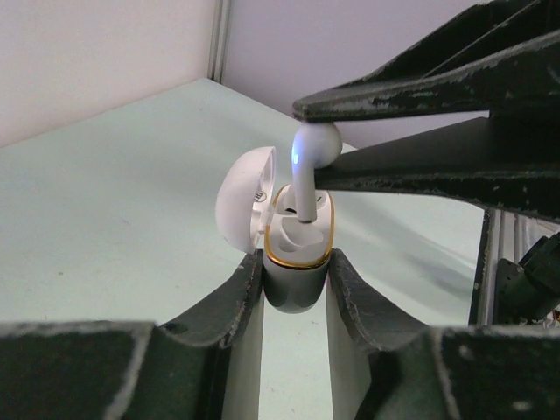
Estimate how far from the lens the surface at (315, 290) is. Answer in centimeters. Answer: 12.7 cm.
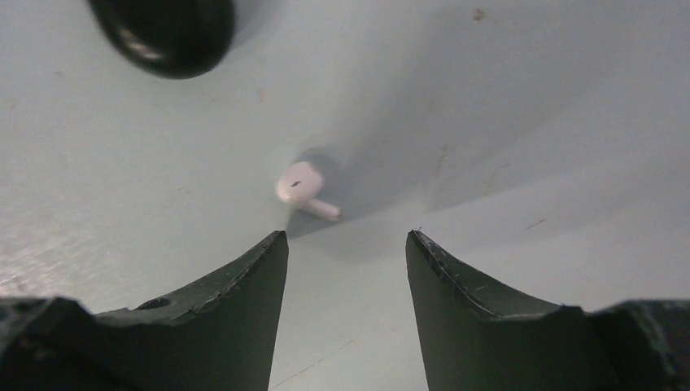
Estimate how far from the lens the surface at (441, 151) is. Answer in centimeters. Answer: 15.1 cm.
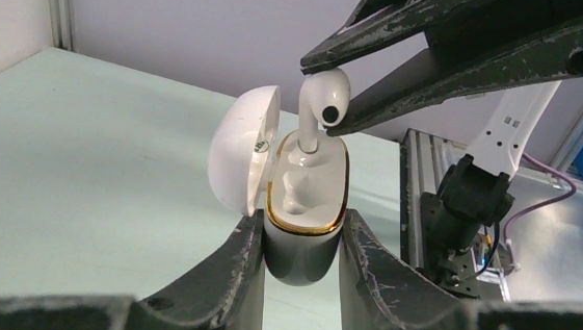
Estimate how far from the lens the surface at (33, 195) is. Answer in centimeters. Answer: 57.4 cm.
